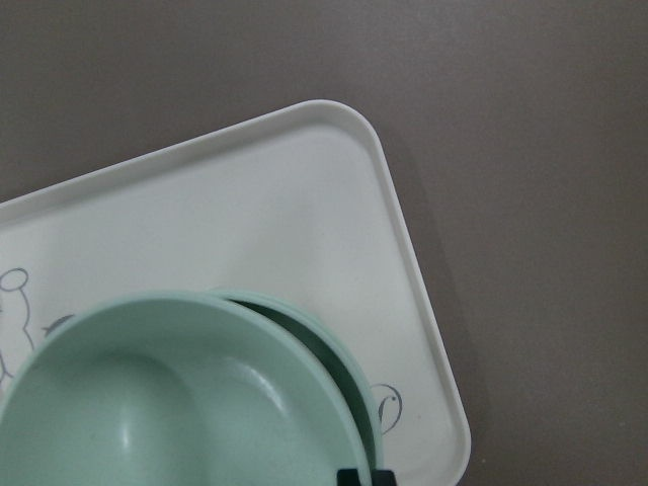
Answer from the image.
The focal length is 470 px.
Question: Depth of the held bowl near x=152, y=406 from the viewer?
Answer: I'd estimate 20.6cm.

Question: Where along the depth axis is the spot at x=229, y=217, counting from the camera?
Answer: Estimated at 26.5cm.

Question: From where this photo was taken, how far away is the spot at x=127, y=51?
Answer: That's 27.4cm.

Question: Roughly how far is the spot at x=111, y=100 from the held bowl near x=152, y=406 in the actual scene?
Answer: roughly 17.6cm

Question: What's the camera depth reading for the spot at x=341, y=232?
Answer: About 25.9cm from the camera.

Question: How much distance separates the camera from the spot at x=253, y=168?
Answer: It's 26.4cm away.

